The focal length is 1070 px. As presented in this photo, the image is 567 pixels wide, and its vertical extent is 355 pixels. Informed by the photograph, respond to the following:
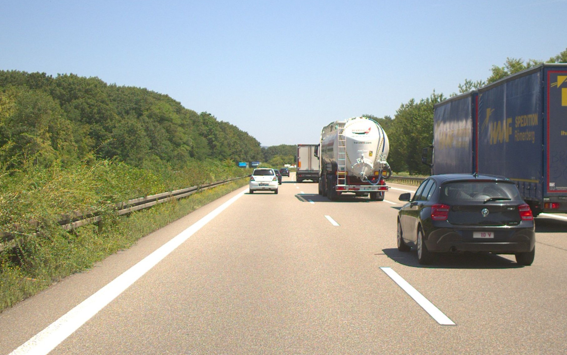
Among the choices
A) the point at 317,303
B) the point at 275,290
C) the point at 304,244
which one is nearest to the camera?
the point at 317,303

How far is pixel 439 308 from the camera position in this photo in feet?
38.3

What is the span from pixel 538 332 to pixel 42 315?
16.3ft

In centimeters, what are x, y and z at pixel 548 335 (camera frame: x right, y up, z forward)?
(242, -143, 983)

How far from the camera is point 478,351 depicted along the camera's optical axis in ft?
29.8

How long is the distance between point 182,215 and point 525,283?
704 inches

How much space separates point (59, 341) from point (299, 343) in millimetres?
2217

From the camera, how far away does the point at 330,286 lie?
13826 mm

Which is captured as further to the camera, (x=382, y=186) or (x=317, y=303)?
(x=382, y=186)

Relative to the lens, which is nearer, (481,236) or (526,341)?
(526,341)

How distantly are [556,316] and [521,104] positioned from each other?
17927mm

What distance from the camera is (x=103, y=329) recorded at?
33.3 ft

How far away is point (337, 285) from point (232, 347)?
187 inches

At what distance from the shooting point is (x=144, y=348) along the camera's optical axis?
355 inches

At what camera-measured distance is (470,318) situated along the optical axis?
430 inches

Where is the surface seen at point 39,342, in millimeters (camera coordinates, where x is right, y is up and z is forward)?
(-2104, -1414, 9275)

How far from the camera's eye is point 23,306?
1170 cm

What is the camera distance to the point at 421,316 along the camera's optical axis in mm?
11071

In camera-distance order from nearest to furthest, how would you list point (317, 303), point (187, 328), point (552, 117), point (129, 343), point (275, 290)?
point (129, 343) → point (187, 328) → point (317, 303) → point (275, 290) → point (552, 117)

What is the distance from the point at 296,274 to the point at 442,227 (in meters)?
2.19

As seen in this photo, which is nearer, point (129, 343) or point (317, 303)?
point (129, 343)

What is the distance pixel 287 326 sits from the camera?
1035 centimetres

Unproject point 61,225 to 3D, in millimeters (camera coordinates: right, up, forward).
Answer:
(-3277, -704, 15862)
